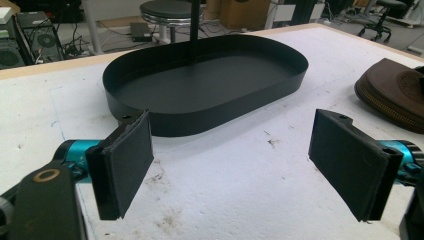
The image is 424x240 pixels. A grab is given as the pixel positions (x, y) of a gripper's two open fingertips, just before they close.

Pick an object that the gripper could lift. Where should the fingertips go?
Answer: [[109, 125], [137, 114]]

